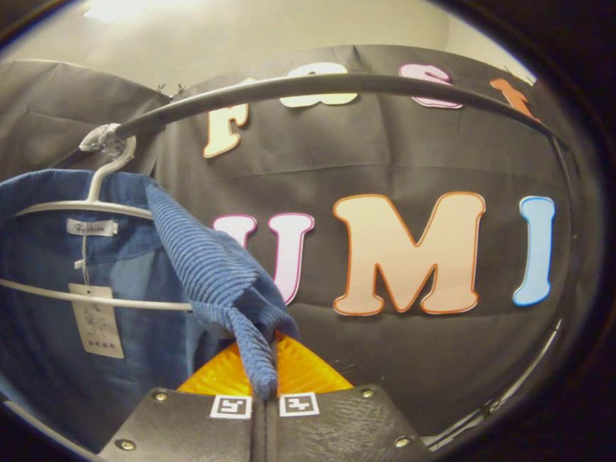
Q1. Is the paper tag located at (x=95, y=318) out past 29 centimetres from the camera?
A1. no

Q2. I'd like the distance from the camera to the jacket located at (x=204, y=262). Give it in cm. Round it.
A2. 13 centimetres

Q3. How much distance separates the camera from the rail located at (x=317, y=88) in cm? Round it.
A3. 13 centimetres

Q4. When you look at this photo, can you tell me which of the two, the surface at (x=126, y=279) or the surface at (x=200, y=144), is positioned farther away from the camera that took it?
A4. the surface at (x=200, y=144)

